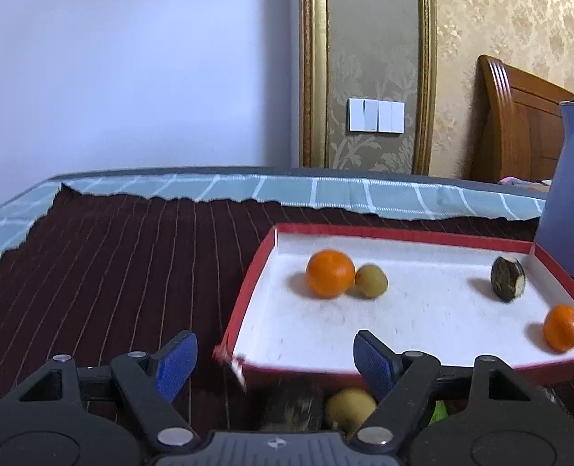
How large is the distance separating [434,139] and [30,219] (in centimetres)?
109.0

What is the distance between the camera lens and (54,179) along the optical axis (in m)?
0.699

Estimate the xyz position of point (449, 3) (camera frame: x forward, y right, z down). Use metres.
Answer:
(0.817, 0.521, -0.741)

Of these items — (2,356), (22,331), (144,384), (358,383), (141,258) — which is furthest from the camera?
(141,258)

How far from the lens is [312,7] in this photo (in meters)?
0.715

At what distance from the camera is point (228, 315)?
0.272m

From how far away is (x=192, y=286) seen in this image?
1.001 ft

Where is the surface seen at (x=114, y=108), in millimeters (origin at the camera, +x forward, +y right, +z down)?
(825, -478, -356)

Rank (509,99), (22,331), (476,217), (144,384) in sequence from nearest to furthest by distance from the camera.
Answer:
(144,384), (22,331), (476,217), (509,99)

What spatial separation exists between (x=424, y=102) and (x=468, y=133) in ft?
0.854

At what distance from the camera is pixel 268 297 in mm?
289

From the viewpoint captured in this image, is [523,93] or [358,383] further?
[523,93]

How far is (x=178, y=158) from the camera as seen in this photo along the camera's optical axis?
0.920 metres

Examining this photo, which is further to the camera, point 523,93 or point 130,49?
point 523,93

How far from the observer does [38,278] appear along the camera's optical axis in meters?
0.306

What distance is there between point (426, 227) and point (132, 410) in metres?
0.430

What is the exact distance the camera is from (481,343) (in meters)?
0.232

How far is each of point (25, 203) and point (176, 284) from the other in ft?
1.627

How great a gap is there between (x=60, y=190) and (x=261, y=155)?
22.55 inches

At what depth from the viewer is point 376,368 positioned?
0.111 m

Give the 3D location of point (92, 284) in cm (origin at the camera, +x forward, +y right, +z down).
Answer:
(30.4, -19.8, 5.0)

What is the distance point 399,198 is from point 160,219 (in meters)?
0.367

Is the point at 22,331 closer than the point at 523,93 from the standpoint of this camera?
Yes
